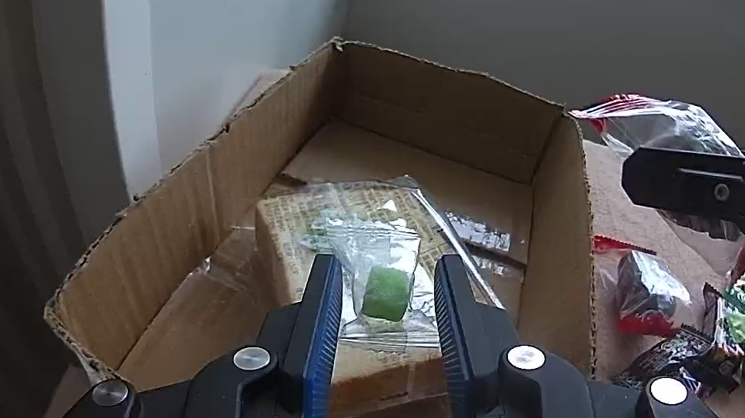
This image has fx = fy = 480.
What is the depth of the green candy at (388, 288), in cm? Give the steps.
True size ~ 1.4 cm
Endpoints: (382, 319), (393, 267)
Size in the image = sqrt((393 - 382)**2 + (319 - 267)**2) = 53 px
Distance = focal length * true size / size in the image = 480 * 1.4 / 53 = 12.7 cm
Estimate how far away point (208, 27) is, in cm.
26.4
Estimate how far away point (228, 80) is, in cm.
32.4
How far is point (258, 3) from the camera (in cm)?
34.7
